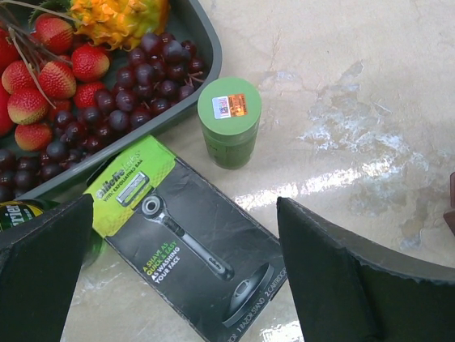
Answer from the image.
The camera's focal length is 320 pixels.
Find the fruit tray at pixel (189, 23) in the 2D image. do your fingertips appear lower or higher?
lower
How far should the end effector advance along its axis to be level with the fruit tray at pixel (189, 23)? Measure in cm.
26.0
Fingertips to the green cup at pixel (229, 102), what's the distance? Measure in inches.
4.6
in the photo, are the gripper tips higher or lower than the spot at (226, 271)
higher
